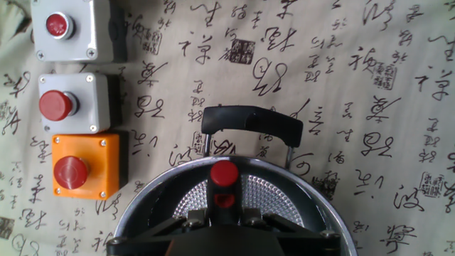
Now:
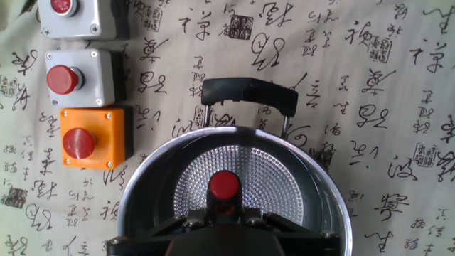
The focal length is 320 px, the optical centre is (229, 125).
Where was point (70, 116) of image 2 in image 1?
[63, 143]
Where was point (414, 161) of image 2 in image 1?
[421, 191]
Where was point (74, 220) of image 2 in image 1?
[63, 251]
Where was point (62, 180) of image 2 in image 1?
[52, 209]
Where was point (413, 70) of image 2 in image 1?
[418, 97]
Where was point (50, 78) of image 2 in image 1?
[42, 104]
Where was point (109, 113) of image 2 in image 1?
[103, 140]
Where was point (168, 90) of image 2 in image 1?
[166, 115]
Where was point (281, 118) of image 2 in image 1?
[284, 146]
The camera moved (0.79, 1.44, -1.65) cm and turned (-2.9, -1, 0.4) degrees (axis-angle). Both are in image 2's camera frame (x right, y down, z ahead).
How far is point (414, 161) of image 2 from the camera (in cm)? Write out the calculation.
Same point in image 1: (421, 191)
Lens distortion: small
Without the rotation = (421, 191) rotated by (2.9, 1, -0.4) degrees = (427, 174)
Shift in x = 427 - 414 = 13 px
Pixels from centre = 427 - 229 = 198 px
Depth = (focal length * move right - pixels from centre * move ahead) / shift = (320 * 0.79 - 198 * (-1.65)) / 13 = (252.8 - (-326.7)) / 13 = 579.5 / 13 = 44.6 cm
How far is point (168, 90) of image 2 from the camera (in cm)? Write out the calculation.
Same point in image 1: (166, 115)
Lens distortion: small
Without the rotation = (166, 115) rotated by (2.9, 1, -0.4) degrees = (171, 99)
Shift in y = 99 - 90 = 9 px, too small to triangulate
Depth ≈ 45.9 cm
